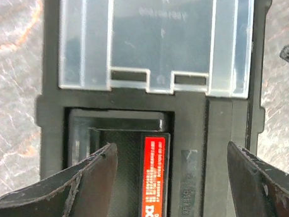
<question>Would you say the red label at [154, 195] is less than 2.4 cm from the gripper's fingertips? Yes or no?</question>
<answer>no</answer>
